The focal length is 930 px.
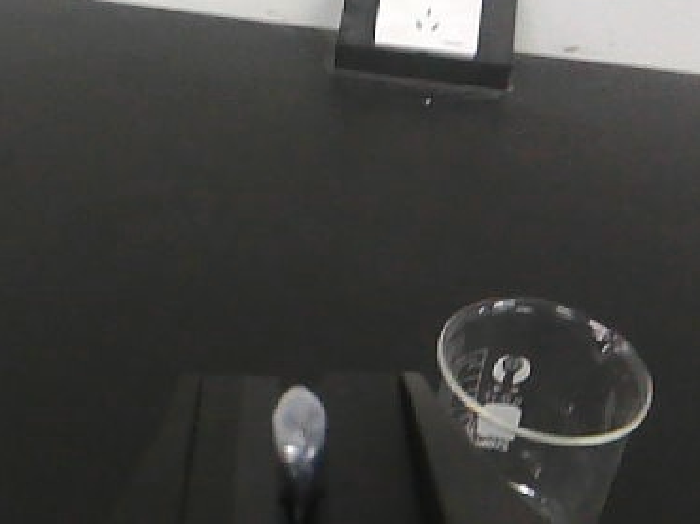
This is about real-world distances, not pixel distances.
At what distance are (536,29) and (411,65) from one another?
5.45 inches

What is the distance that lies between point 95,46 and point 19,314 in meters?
0.361

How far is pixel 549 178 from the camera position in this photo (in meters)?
0.661

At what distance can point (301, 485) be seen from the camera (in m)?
0.097

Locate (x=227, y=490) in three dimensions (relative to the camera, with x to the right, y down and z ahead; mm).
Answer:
(-12, 22, 93)

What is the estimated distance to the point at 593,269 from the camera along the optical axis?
574 millimetres

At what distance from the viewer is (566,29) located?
0.834 metres

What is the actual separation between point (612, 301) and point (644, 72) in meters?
0.357

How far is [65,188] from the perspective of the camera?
59.3 centimetres

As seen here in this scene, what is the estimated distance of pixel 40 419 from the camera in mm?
431

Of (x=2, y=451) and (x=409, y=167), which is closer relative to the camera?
(x=2, y=451)

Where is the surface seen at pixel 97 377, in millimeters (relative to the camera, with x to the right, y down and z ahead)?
(-123, 56, 457)

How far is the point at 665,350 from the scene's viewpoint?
0.516 metres

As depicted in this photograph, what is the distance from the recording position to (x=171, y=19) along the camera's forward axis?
2.752ft

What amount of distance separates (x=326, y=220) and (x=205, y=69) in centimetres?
23.9

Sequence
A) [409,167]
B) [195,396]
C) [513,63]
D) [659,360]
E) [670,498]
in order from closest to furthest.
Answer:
[195,396]
[670,498]
[659,360]
[409,167]
[513,63]

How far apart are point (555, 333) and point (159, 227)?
27.0 centimetres

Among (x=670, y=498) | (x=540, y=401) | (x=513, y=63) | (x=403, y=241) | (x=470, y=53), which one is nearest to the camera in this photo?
(x=540, y=401)

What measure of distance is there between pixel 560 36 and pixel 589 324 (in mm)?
517

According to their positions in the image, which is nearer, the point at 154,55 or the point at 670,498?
the point at 670,498

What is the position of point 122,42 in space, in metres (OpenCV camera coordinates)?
(-0.197, -0.190, 0.790)

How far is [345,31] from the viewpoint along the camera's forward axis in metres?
0.783

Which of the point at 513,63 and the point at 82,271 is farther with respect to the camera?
the point at 513,63
